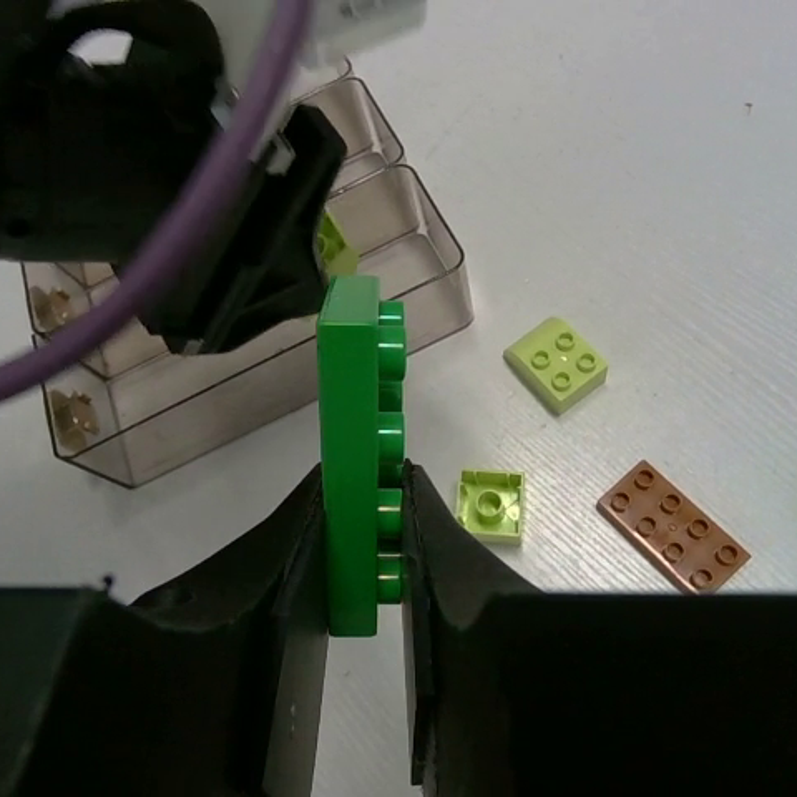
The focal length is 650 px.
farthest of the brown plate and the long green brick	the brown plate
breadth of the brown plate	33 millimeters
